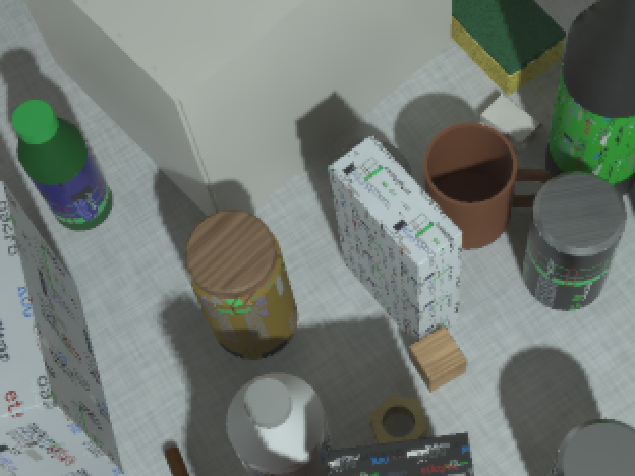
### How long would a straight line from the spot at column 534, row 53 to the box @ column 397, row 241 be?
roughly 28.5 cm

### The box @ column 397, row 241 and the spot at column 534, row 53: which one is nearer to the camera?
the box @ column 397, row 241

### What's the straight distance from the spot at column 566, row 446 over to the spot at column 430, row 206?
roughly 18.1 cm

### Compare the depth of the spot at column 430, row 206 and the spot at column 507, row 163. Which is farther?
the spot at column 507, row 163

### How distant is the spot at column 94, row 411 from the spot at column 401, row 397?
roughly 22.6 cm

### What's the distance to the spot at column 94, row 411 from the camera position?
roughly 93.6 cm

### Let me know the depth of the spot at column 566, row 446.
roughly 83.7 cm

